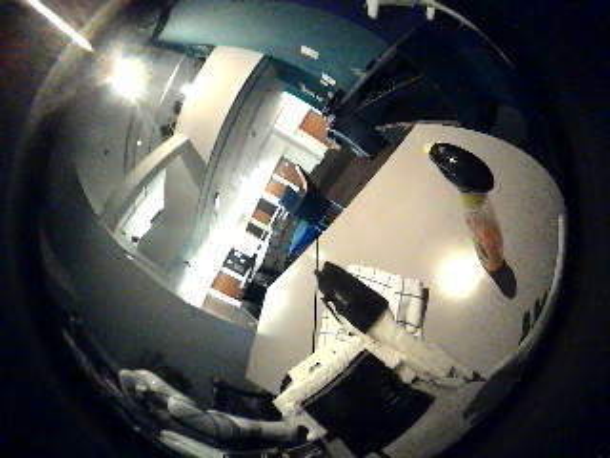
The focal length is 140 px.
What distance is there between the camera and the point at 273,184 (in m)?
5.636

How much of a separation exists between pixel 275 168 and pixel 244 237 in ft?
10.377

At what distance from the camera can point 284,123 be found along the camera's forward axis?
465.6 centimetres

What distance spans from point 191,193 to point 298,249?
3337mm

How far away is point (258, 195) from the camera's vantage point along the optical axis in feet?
19.185

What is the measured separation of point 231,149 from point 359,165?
3.453m

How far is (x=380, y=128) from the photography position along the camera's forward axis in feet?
5.142

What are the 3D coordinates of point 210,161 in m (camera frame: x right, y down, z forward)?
(-2.362, -1.638, 3.086)

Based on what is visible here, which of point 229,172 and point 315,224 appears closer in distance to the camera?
point 315,224

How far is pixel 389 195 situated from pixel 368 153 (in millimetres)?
2303

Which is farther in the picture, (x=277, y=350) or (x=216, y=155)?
(x=216, y=155)

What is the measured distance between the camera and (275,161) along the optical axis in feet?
17.612

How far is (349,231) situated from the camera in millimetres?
634

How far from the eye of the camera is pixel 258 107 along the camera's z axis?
329.9 centimetres

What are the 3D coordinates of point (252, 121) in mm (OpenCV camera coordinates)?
(-1505, -3085, 3540)

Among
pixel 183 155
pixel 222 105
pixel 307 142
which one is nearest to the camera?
pixel 222 105

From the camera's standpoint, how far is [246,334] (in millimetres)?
1686

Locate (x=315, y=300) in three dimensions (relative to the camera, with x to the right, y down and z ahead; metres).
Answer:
(0.051, 0.324, 0.581)

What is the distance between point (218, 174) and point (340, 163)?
355.2 cm

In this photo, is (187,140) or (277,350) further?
(187,140)

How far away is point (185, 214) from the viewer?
3.419m

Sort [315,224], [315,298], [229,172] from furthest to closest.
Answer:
[229,172]
[315,224]
[315,298]

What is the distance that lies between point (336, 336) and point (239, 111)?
14.188 ft
